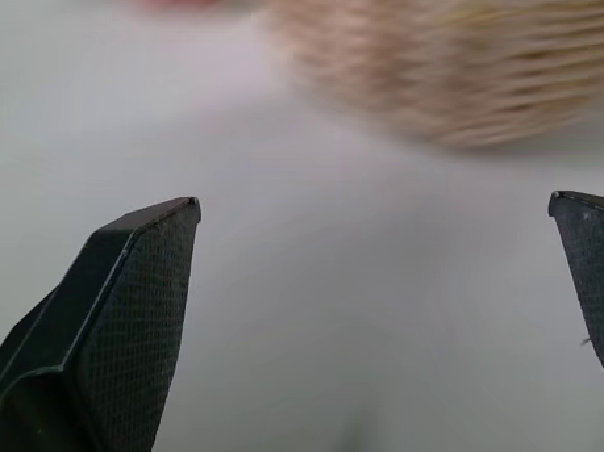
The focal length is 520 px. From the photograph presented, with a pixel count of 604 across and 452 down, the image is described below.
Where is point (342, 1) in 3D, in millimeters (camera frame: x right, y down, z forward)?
(17, -92, 205)

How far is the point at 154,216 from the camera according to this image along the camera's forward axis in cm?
8.6

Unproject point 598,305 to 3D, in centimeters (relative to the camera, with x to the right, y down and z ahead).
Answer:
(5.0, 1.3, 8.5)

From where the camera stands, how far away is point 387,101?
0.23 m

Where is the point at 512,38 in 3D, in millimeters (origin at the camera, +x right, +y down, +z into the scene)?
(82, -73, 193)

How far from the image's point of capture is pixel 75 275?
0.230 ft

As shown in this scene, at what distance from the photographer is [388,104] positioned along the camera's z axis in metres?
0.23

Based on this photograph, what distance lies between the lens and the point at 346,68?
0.737 ft

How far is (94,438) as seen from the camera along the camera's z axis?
65 millimetres

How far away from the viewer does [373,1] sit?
0.646 feet

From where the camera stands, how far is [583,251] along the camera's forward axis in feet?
0.29

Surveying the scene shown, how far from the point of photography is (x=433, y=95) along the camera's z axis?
216mm

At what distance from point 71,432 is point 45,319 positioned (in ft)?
0.04
